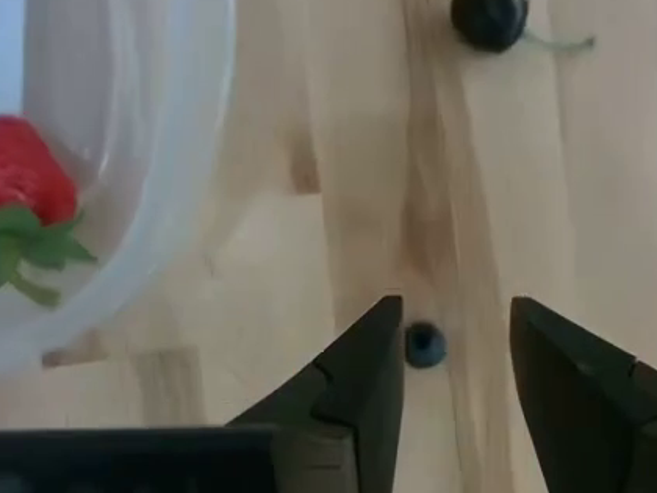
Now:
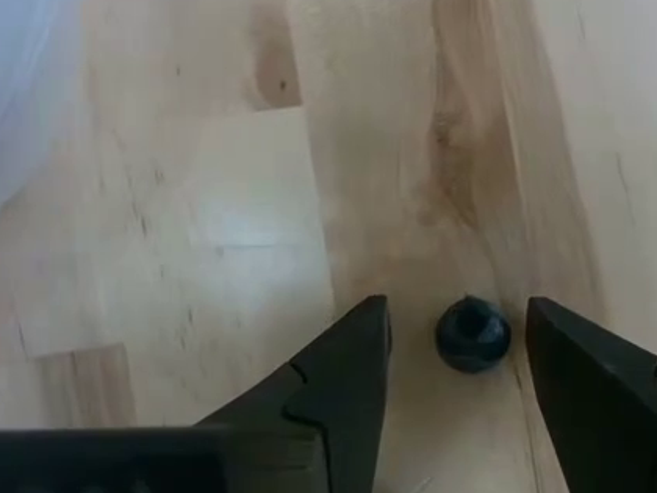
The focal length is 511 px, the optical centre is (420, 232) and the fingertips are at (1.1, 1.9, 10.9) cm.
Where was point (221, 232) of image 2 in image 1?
[262, 274]
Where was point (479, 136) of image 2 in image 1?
[433, 218]
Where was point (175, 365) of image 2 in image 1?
[233, 366]
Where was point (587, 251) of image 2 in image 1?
[496, 294]
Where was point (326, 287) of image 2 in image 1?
[330, 310]
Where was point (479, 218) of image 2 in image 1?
[430, 270]
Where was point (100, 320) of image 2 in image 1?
[181, 328]
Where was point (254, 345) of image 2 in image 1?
[282, 349]
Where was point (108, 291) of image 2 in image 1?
[187, 308]
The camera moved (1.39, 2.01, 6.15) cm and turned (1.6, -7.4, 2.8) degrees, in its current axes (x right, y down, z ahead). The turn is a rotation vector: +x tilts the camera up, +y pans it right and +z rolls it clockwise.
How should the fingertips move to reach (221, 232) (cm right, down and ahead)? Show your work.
Match in image 1: (262, 274)
Lens distortion: small
Corrected for the turn = (262, 274) rotated by (-1.6, 7.4, -2.8) degrees = (334, 293)
Disparity in x = 334 - 221 = 113 px
Pixels from centre = 334 - 420 = -86 px
Depth = (focal length * move right - pixels from centre * move ahead) / disparity = (511 * 1.39 - (-86) * 6.15) / 113 = (710.29 - (-528.9)) / 113 = 1239.19 / 113 = 11.0 cm
Right of the camera = (x - centre x) * depth / focal length = (221 - 420) * 11.0 / 511 = -4.3 cm
Down from the camera = (y - centre y) * depth / focal length = (232 - 232) * 11.0 / 511 = 0.0 cm
From the fingertips = (right, down, depth) - fingertips = (-4.3, 0.0, 11.0) - (1.1, 1.9, 10.9) = (-5.4, -1.9, 0.1) cm
Would closing now pinch that exact spot? no
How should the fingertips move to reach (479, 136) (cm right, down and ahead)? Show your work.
Match in image 1: (433, 218)
Lens distortion: small
Corrected for the turn = (433, 218) rotated by (-1.6, 7.4, -2.8) degrees = (499, 230)
Disparity in y = 230 - 136 = 94 px
Pixels from centre = 230 - 232 = -2 px
Depth = (focal length * move down - pixels from centre * move ahead) / disparity = (511 * 2.01 - (-2) * 6.15) / 94 = (1027.11 - (-12.3)) / 94 = 1039.41 / 94 = 11.1 cm
Right of the camera = (x - centre x) * depth / focal length = (479 - 420) * 11.1 / 511 = 1.3 cm
Down from the camera = (y - centre y) * depth / focal length = (136 - 232) * 11.1 / 511 = -2.1 cm
From the fingertips = (right, down, depth) - fingertips = (1.3, -2.1, 11.1) - (1.1, 1.9, 10.9) = (0.2, -4.0, 0.2) cm
Would closing now pinch that exact spot? no
